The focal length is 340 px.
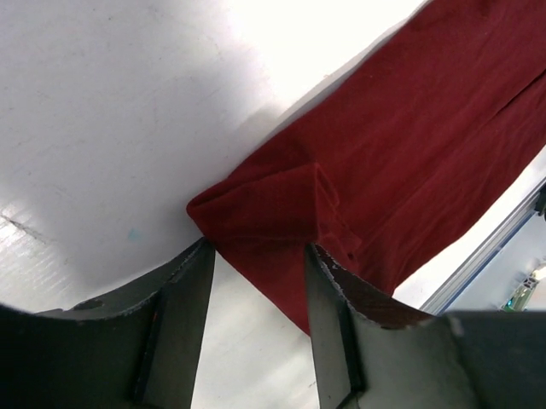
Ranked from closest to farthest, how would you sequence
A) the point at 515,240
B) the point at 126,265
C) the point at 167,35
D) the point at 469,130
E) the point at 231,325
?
the point at 167,35 → the point at 126,265 → the point at 231,325 → the point at 469,130 → the point at 515,240

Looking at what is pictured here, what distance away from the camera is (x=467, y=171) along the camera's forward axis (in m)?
0.274

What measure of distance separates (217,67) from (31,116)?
58 millimetres

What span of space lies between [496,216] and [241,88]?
1.354 feet

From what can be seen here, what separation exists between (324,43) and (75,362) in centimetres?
13.5

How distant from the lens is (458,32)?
172 millimetres

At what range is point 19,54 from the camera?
0.273 feet

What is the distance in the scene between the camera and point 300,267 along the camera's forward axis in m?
0.184

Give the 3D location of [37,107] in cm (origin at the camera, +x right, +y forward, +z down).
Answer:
(-6.4, 9.1, -2.7)

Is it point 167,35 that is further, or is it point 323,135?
point 323,135

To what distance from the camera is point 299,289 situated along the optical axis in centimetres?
19.7

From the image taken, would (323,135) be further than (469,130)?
No

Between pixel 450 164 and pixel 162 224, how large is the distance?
21.1cm

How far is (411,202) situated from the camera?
0.238m

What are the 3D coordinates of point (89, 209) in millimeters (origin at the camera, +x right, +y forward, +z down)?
(-62, 113, 1)

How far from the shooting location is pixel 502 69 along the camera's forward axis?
222 mm

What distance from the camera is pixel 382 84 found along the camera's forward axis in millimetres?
161

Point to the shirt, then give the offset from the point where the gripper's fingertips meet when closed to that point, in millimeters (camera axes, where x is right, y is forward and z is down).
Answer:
(409, 153), offset (91, 56, -50)
